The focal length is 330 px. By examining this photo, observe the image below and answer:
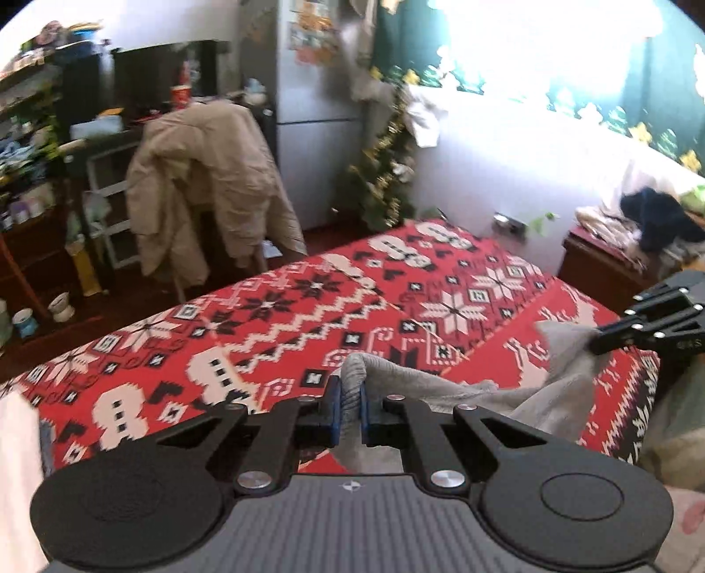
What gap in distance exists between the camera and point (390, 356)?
373 millimetres

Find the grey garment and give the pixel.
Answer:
[463, 392]

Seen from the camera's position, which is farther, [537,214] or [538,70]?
[537,214]

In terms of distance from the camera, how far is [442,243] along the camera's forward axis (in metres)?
0.612

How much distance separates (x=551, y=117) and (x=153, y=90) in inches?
72.73

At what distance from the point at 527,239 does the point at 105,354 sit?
1.373 meters

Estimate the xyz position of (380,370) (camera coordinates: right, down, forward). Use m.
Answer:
(0.013, 0.028, 0.143)

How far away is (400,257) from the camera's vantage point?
562mm

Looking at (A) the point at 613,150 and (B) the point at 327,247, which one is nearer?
(A) the point at 613,150

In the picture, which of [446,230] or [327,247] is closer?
[446,230]

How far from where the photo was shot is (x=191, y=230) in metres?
0.995

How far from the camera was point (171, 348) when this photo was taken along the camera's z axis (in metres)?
0.361

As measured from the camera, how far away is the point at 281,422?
83mm

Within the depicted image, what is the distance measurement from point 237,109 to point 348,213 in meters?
0.963

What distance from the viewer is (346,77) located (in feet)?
4.508

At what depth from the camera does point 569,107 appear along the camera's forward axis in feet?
2.381

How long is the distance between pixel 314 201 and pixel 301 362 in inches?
57.58

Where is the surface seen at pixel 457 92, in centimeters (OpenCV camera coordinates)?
(40.4, -82.3, 101.6)
